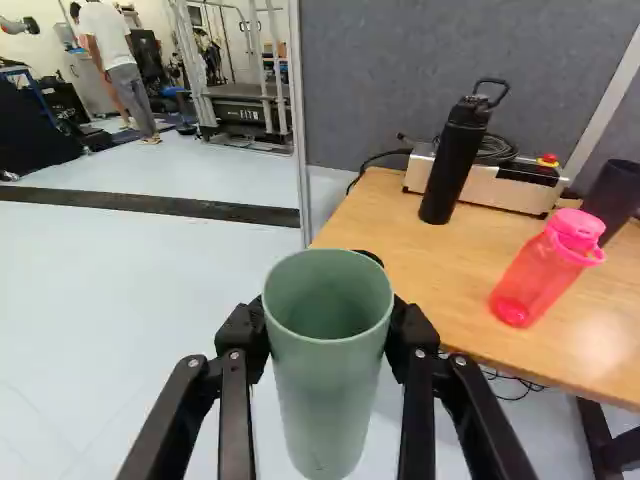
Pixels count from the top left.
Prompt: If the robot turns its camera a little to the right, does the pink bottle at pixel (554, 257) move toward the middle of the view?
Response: yes

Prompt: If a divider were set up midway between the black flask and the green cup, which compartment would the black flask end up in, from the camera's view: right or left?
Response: right

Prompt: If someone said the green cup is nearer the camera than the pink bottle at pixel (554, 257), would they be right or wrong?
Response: right

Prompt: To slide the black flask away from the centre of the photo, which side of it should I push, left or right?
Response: left

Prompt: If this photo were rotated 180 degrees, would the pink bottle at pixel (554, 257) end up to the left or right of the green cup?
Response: left

